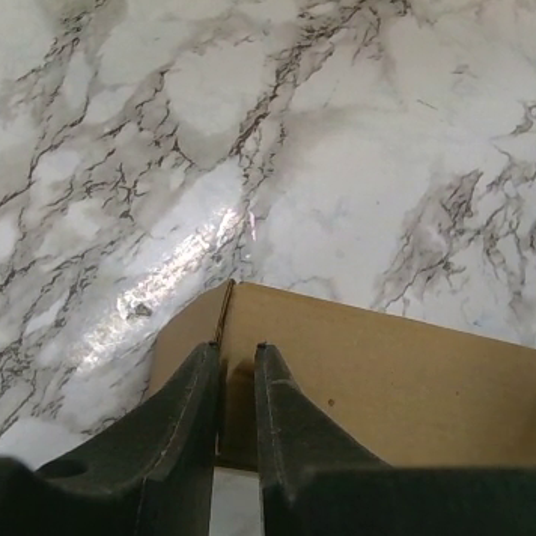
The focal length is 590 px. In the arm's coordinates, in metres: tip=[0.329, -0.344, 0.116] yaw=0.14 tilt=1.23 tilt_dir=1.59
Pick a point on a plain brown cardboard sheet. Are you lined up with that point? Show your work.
Plain brown cardboard sheet: at (426, 393)
Going straight down, the gripper lands at: (235, 359)
Gap right in the image ~ 0.057 m
Gap up in the image ~ -0.005 m
Image right, in the arm's axes = (cos(yaw), sin(yaw)) = (cos(0.14), sin(0.14)) = (0.990, 0.140)
Image up, in the arm's axes = (-sin(yaw), cos(yaw)) = (-0.140, 0.990)
Move = gap right * image right + gap up * image up = 0.057 * (0.990, 0.140) + (-0.005) * (-0.140, 0.990) = (0.057, 0.003) m
Goal = tip + move = (0.329, -0.344) + (0.057, 0.003) = (0.386, -0.341) m
Distance to move = sqrt(0.057**2 + 0.003**2) = 0.057 m
Lined up (within 0.02 m)? 0.057 >= 0.02, so no
